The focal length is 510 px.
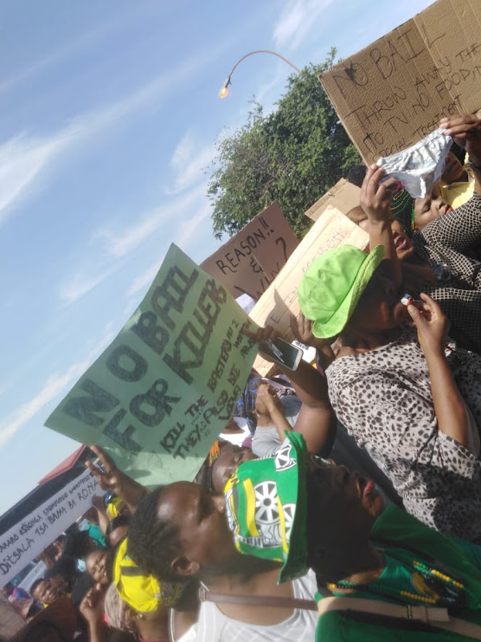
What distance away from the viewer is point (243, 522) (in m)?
1.52

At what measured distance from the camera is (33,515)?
510cm

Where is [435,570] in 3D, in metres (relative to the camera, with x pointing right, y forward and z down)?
(0.60, 1.56, 0.76)

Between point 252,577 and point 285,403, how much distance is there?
1.62 meters

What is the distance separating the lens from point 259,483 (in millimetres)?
1540

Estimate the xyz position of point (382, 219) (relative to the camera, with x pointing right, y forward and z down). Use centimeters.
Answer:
(68, 245, -48)

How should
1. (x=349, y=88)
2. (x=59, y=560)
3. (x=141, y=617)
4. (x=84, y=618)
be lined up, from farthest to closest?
1. (x=59, y=560)
2. (x=84, y=618)
3. (x=349, y=88)
4. (x=141, y=617)

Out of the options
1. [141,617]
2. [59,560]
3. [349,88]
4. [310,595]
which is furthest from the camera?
[59,560]

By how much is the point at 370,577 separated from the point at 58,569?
4979 mm

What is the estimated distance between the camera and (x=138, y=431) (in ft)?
6.59

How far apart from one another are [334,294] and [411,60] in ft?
5.69

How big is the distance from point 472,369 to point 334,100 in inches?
67.7

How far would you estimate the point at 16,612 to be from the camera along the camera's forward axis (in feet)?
11.1

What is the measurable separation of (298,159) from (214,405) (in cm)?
2480

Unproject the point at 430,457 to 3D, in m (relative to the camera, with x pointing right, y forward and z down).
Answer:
(0.65, 1.74, 0.46)

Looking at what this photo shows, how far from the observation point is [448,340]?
6.84 feet

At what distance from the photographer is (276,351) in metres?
2.53

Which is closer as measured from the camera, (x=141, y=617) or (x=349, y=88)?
(x=141, y=617)

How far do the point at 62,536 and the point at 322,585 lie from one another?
18.2 ft

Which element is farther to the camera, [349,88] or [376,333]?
[349,88]

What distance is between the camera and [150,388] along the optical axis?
2.08m

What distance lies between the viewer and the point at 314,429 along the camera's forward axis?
254 centimetres

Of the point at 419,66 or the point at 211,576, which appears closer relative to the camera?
the point at 211,576
